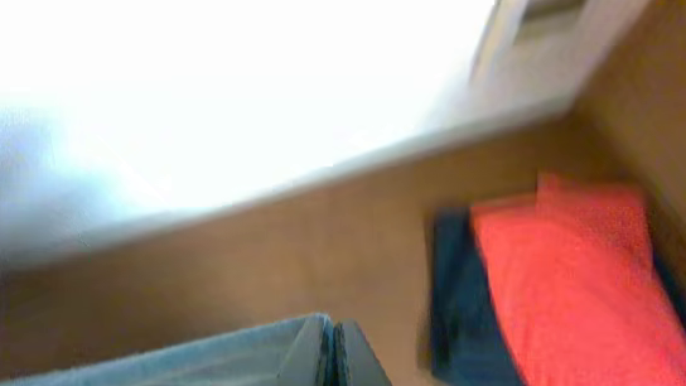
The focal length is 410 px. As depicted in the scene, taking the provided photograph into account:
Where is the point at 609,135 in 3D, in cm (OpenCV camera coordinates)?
(38.8, -8.4, 60.4)

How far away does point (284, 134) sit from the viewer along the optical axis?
49.3 cm

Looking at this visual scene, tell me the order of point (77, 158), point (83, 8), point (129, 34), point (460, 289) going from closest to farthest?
point (83, 8) < point (129, 34) < point (77, 158) < point (460, 289)

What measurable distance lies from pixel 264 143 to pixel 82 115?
19.3 cm

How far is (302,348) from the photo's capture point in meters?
0.076

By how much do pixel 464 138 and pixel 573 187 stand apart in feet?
0.516

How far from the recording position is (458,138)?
23.76 inches

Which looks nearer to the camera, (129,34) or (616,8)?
(129,34)

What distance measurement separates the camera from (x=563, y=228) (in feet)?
1.706

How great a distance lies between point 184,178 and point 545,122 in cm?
52.0

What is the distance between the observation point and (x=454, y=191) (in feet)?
1.845

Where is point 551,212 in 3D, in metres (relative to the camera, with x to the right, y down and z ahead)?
(0.267, 0.025, 0.532)

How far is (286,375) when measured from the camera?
0.066 meters

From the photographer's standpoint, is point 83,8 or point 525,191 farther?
point 525,191

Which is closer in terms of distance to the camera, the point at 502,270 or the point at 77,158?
the point at 77,158

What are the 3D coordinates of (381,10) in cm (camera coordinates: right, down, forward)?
(3.6, -17.0, 38.0)

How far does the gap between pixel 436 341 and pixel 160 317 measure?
0.320m

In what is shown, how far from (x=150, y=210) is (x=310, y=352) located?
1.709ft

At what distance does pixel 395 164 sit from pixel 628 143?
0.332m

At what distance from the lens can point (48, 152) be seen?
38.9cm

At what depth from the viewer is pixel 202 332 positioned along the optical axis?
468 mm

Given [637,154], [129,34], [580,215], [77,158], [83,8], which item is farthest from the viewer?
[637,154]

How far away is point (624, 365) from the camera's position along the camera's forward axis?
442 millimetres
